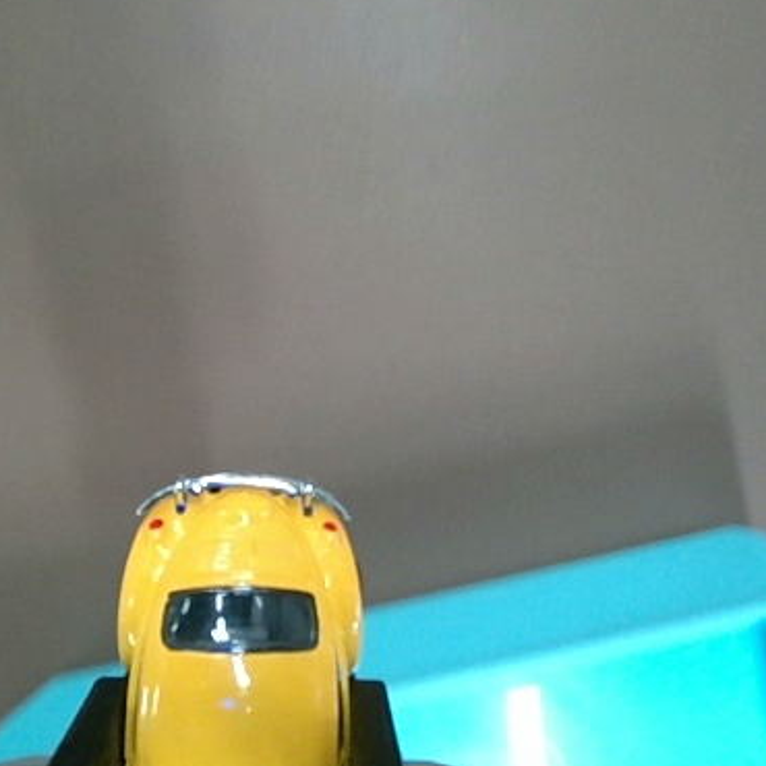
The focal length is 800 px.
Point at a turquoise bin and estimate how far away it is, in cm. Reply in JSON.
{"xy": [740, 690], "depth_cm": 32.9}
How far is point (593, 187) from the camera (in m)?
0.307
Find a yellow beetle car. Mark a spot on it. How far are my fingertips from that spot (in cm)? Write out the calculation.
Where the fingertips would meet: pixel (244, 727), depth ≈ 16.4 cm
Yellow beetle car: pixel (239, 613), depth ≈ 14.0 cm
Forward = object depth - fingertip depth = 14.0 - 16.4 = -2.4 cm
Right of the fingertips ≈ 0.1 cm
Down from the fingertips ≈ -2.9 cm
Distance = sqrt(forward^2 + right^2 + down^2) = sqrt((-2.4)^2 + 0.1^2 + (-2.9)^2) = 3.8 cm
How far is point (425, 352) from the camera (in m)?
0.316
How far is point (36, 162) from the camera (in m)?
0.310
